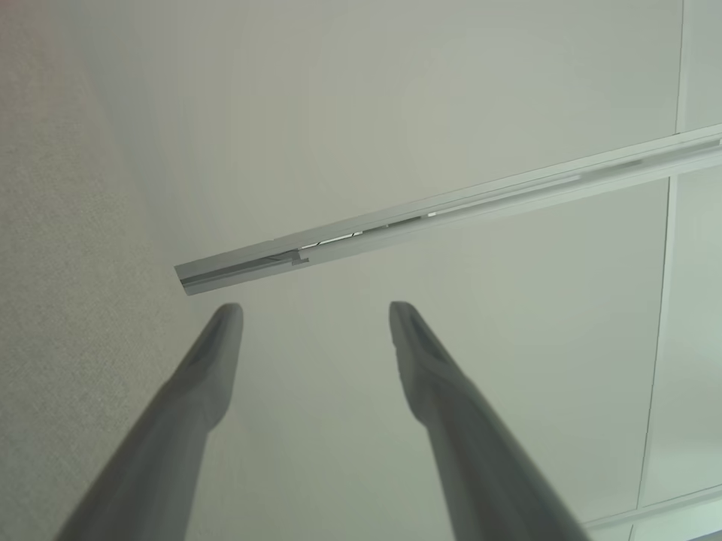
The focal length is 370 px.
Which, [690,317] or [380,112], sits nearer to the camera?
[380,112]

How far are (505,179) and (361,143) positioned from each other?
246mm

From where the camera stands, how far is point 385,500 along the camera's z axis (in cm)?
99.4

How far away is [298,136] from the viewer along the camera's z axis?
1.929ft

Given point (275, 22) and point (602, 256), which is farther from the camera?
point (602, 256)

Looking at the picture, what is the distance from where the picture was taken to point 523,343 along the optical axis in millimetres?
771

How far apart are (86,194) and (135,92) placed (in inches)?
14.68

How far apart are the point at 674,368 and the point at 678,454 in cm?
27.4

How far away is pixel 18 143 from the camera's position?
0.200m

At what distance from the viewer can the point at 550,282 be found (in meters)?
0.728

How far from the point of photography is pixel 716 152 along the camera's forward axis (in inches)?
25.50

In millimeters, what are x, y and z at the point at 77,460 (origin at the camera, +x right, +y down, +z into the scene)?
(-155, 105, 187)

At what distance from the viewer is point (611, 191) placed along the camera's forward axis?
0.671m

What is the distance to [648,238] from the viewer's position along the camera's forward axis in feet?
2.354

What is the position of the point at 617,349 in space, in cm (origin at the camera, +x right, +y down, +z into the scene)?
(51.7, 15.9, 80.6)

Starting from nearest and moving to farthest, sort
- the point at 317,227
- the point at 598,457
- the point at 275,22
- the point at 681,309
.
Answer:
the point at 275,22 < the point at 317,227 < the point at 681,309 < the point at 598,457

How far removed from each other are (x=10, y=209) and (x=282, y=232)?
19.56 inches

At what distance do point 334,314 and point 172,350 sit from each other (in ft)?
1.416

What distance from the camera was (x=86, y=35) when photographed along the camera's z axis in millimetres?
472

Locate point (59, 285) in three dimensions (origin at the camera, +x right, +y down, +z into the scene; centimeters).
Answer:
(-18.3, 1.0, 20.6)

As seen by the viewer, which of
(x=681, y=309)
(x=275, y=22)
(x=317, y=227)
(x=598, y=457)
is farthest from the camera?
(x=598, y=457)

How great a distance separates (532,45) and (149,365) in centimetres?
65.0

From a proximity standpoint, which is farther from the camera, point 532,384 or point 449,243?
point 532,384
